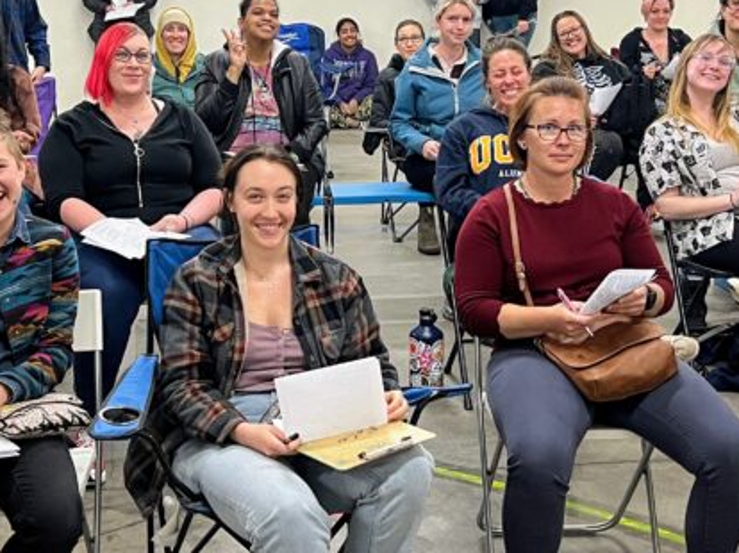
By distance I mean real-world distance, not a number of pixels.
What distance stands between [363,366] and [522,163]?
0.90 m

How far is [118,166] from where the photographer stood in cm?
393

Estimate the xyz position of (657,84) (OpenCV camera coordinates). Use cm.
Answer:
(178, -119, 726)

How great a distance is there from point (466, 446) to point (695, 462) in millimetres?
1301

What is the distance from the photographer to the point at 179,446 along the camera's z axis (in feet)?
8.67

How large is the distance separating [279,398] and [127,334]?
1.51 meters

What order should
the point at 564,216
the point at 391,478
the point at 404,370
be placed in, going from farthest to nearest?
the point at 404,370
the point at 564,216
the point at 391,478

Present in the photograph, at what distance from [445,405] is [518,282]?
1.46 metres

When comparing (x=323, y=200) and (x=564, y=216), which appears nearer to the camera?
(x=564, y=216)

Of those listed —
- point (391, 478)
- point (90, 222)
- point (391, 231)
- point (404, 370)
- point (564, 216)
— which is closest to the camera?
point (391, 478)

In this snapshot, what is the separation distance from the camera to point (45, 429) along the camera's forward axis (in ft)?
8.26

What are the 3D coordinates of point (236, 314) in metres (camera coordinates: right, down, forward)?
(-0.31, 0.08, 2.68)

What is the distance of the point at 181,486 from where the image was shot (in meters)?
2.58

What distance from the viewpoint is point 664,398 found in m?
2.89

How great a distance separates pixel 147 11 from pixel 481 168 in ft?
21.5

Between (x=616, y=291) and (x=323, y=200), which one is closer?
(x=616, y=291)

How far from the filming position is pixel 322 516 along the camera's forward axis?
2.42 m

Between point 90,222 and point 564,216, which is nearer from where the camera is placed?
point 564,216

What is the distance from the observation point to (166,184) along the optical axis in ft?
13.2

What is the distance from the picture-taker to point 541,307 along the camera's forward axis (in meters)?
2.95

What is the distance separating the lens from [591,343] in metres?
2.90

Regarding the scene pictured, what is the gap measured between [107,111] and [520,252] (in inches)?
66.6

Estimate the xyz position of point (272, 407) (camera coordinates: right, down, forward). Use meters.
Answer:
(-0.22, 0.29, 2.66)
